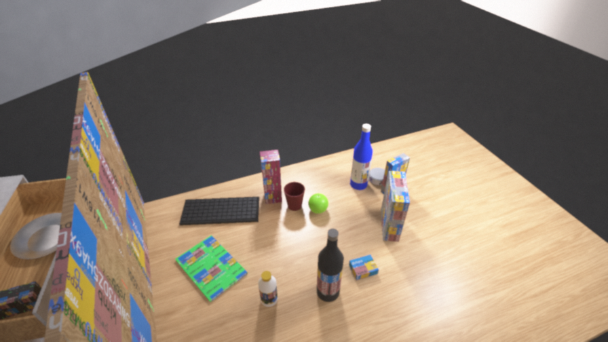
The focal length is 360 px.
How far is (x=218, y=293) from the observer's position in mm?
1148

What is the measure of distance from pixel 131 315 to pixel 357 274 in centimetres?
67.4

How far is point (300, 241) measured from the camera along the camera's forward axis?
1315mm

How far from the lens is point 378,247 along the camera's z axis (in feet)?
4.253

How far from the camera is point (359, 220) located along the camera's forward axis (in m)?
1.390

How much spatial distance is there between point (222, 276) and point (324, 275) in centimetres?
36.9

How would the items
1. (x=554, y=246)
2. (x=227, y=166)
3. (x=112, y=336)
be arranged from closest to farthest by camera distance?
1. (x=112, y=336)
2. (x=554, y=246)
3. (x=227, y=166)

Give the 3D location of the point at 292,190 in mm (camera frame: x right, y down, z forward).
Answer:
(-45, 78, 1439)

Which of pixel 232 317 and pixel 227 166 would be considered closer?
pixel 232 317

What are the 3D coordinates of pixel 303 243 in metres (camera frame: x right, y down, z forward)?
(-0.001, 0.267, 1.308)

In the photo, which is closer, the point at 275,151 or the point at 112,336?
the point at 112,336

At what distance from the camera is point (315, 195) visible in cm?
139.1

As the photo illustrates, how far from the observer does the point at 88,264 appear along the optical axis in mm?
666

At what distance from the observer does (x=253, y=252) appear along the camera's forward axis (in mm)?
1281

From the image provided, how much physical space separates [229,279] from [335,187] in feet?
1.933

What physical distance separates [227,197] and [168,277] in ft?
1.278

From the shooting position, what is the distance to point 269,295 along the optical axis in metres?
1.082
